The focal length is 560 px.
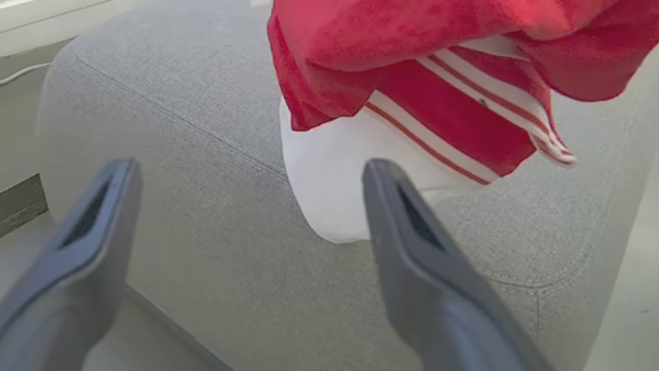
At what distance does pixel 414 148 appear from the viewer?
266 millimetres

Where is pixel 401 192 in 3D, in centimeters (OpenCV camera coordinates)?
(1.2, 0.1, 9.8)

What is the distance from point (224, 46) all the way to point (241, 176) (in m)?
0.153

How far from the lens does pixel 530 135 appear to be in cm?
26.3

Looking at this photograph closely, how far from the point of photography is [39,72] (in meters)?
0.925

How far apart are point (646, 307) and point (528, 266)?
0.599m

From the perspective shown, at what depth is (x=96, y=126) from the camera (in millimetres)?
493

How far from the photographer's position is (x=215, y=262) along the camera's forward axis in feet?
1.541

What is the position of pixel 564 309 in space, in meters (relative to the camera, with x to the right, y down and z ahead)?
(0.155, 0.082, 0.409)

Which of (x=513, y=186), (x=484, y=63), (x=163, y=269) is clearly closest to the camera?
(x=484, y=63)

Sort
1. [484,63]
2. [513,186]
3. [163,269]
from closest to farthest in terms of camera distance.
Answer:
[484,63]
[513,186]
[163,269]

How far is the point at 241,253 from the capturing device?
1.481 feet

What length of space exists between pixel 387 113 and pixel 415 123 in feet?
0.043

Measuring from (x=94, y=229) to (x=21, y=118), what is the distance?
2.798ft

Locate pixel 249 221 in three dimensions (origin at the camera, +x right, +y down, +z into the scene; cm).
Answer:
(-6.3, 2.8, 44.1)

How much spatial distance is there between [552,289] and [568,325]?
0.030 meters

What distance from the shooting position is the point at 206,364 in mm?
641

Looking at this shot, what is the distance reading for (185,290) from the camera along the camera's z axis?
0.507 metres

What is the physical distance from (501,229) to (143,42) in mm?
357

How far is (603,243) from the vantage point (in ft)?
1.523

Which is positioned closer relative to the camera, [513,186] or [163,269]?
[513,186]

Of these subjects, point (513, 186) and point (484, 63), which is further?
point (513, 186)
